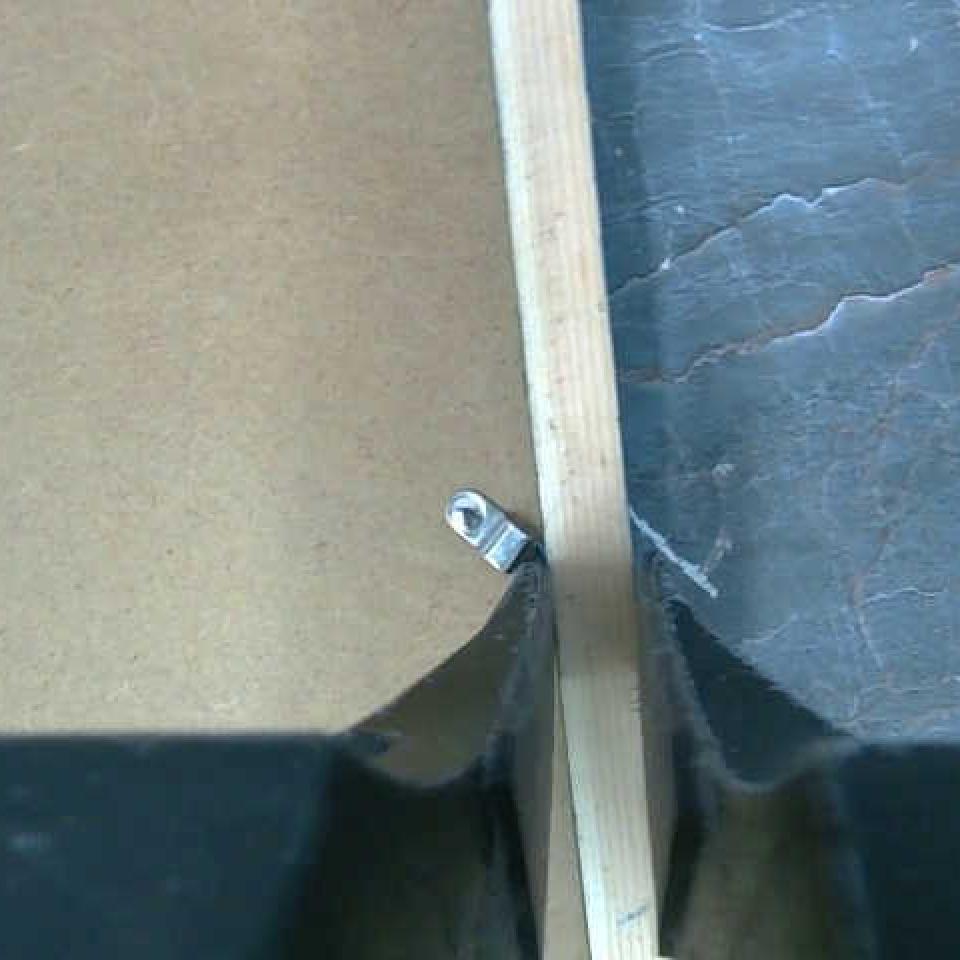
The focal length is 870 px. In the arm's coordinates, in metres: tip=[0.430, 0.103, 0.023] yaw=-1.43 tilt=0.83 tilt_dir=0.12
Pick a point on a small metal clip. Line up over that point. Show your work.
Small metal clip: at (489, 531)
Going straight down, the gripper lands at: (600, 580)
Error right in the image ≈ -0.020 m
Error up in the image ≈ 0.008 m
Image right, in the arm's axes = (cos(yaw), sin(yaw)) = (cos(-1.43), sin(-1.43)) = (0.140, -0.990)
Image up, in the arm's axes = (-sin(yaw), cos(yaw)) = (0.990, 0.140)
Move = error right × image right + error up × image up = -0.020 × (0.140, -0.990) + 0.008 × (0.990, 0.140) = (0.005, 0.021) m
Goal = tip + move = (0.430, 0.103) + (0.005, 0.021) = (0.435, 0.124) m
Distance to move = √(0.005² + 0.021²) = 0.022 m
Lined up already (within 0.02 m)? 0.022 ≥ 0.02, so no
